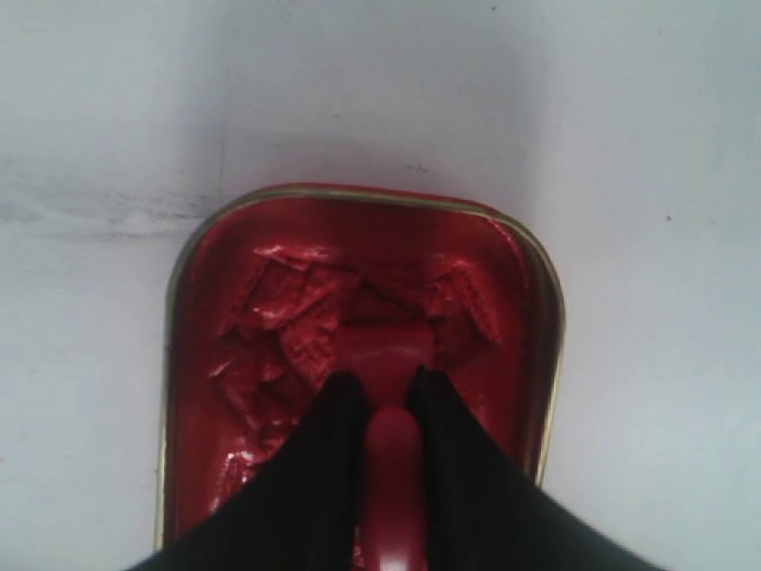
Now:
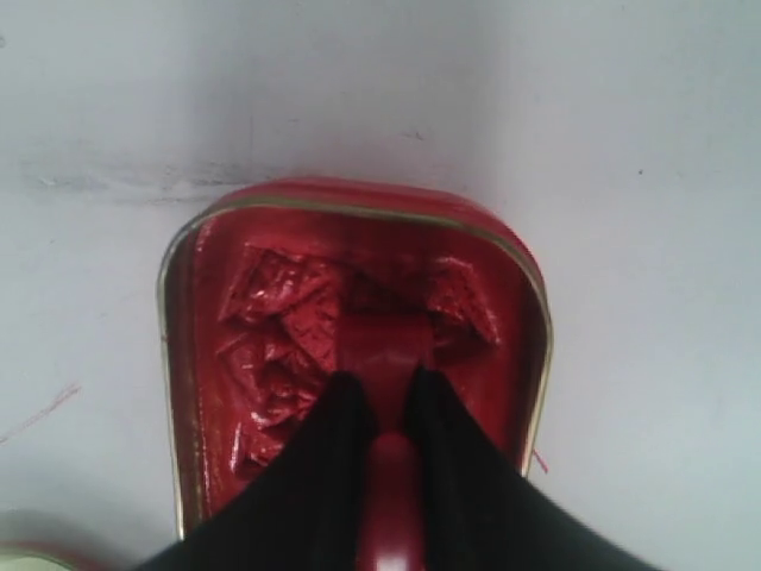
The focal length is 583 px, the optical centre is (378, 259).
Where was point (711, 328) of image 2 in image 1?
[736, 390]
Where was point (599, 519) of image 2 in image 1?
out of view
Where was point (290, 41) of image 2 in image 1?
[273, 50]
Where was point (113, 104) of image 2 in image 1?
[51, 117]
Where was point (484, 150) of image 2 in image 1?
[496, 186]
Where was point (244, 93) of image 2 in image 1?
[215, 110]
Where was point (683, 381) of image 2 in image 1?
[703, 446]
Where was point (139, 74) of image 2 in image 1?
[85, 82]
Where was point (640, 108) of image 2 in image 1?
[671, 144]
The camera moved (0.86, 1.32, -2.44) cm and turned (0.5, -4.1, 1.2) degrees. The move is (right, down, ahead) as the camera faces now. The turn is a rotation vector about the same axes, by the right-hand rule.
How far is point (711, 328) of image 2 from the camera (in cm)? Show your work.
Match in image 1: (736, 390)
Lens distortion: small
Without the rotation = (736, 390) rotated by (-0.5, 4.1, -1.2) degrees = (800, 394)
Shift in x = 800 - 711 = 89 px
Pixels from centre = 800 - 378 = 422 px
Depth = (focal length * move right - pixels from centre * move ahead) / shift = (583 * 0.86 - 422 * (-2.44)) / 89 = (501.38 - (-1029.68)) / 89 = 1531.06 / 89 = 17.2 cm
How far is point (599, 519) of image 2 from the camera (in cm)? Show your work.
Match in image 1: out of view, so can't triangulate
Depth: about 18.2 cm
